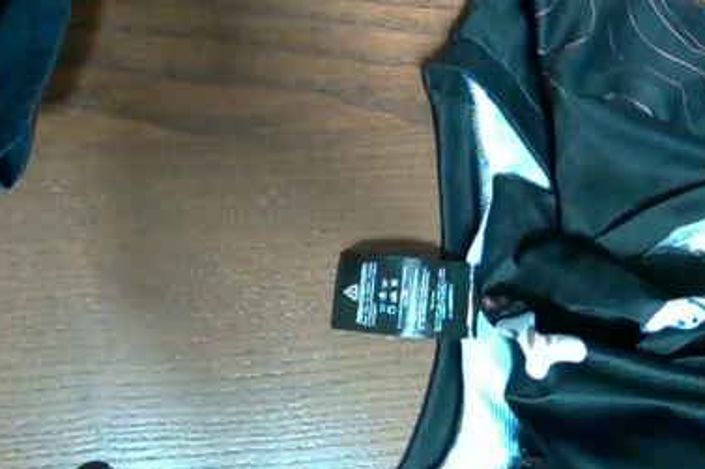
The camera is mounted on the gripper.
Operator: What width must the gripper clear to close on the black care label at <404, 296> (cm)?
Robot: 3.0
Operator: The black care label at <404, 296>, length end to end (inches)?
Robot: 2.0
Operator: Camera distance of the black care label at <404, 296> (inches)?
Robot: 9.3
